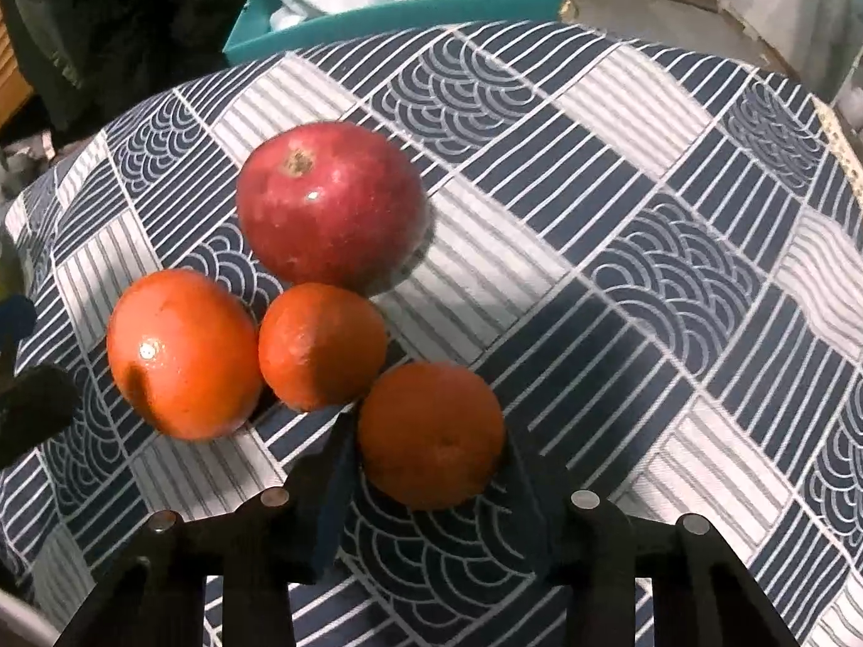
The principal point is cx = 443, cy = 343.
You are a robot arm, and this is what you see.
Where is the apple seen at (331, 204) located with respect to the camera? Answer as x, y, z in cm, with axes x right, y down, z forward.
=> (-3.1, -4.0, 11.7)
